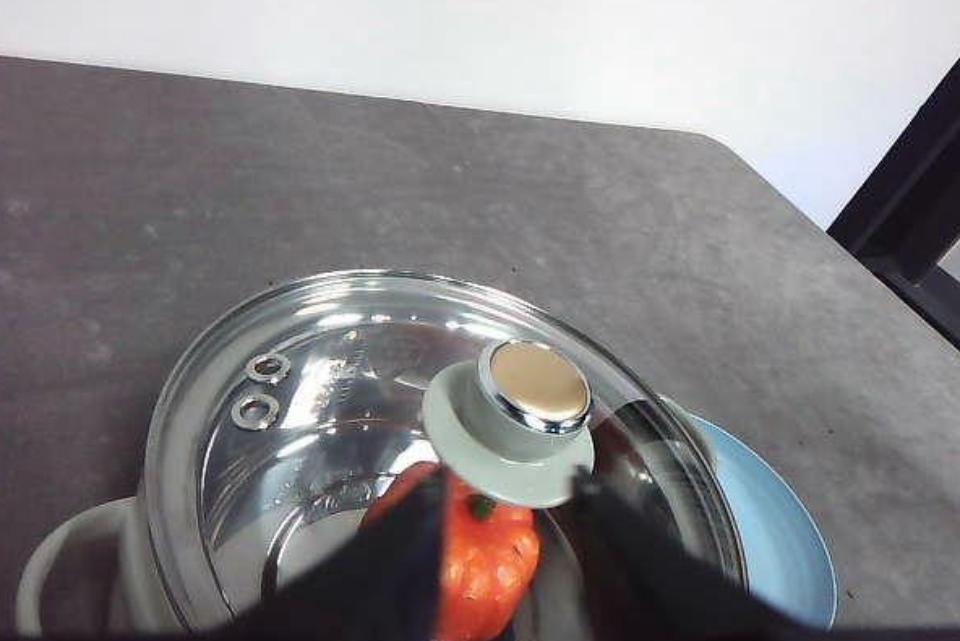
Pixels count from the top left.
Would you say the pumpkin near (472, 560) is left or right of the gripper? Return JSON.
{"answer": "left"}
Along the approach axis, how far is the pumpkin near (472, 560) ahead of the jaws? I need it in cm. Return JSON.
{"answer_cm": 14.2}
